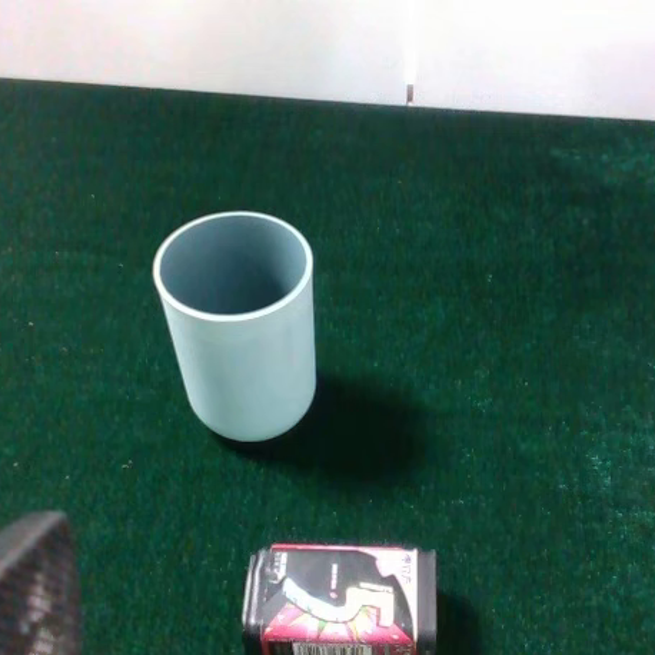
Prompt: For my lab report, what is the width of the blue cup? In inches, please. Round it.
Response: 3 inches

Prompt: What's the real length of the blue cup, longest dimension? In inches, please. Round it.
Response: 4 inches

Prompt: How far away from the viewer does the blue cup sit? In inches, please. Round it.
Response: 15 inches

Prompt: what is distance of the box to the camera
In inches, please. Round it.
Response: 14 inches

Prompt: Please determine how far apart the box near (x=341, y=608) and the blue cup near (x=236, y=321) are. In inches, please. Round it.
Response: 5 inches

